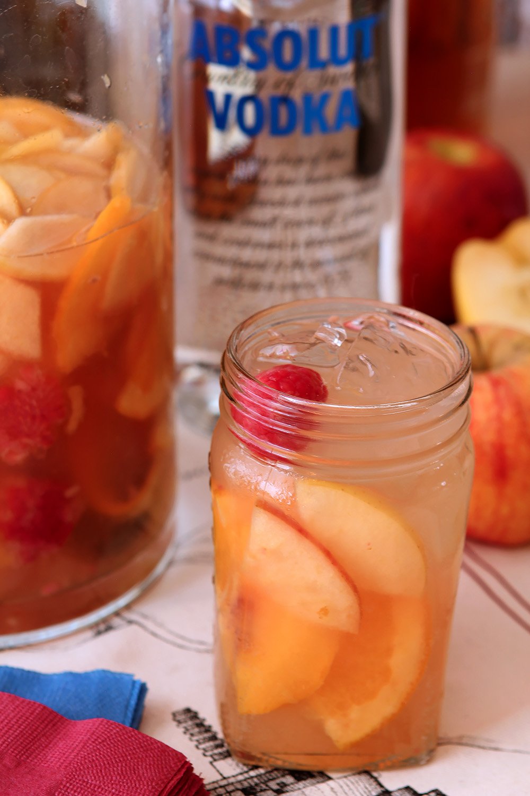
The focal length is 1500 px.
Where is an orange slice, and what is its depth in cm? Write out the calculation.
Location: (89, 289)
Endpoints: (65, 372), (117, 197)
Apparent size = sqrt((117 - 65)^2 + (372 - 197)^2) = 183 px
True size: about 5.7 cm
Distance from the camera = focal length * true size / apparent size = 1500 * 5.7 / 183 = 46.7 cm
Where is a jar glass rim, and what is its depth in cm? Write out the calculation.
Location: (352, 306)
Endpoints: (233, 332), (469, 366)
Apparent size = sqrt((469 - 233)^2 + (366 - 332)^2) = 238 px
True size: about 7.1 cm
Distance from the camera = focal length * true size / apparent size = 1500 * 7.1 / 238 = 44.7 cm
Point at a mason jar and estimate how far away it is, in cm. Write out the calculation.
Location: (337, 531)
Endpoints: (325, 767), (353, 299)
Apparent size = sqrt((353 - 325)^2 + (767 - 299)^2) = 469 px
True size: about 13.2 cm
Distance from the camera = focal length * true size / apparent size = 1500 * 13.2 / 469 = 42.2 cm
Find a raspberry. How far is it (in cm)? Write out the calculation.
Location: (283, 414)
Endpoints: (246, 444), (311, 370)
Apparent size = sqrt((311 - 246)^2 + (444 - 370)^2) = 98 px
True size: about 2.7 cm
Distance from the camera = focal length * true size / apparent size = 1500 * 2.7 / 98 = 41.3 cm
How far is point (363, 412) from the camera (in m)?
0.40
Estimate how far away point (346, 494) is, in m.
0.41
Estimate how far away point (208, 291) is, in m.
0.62
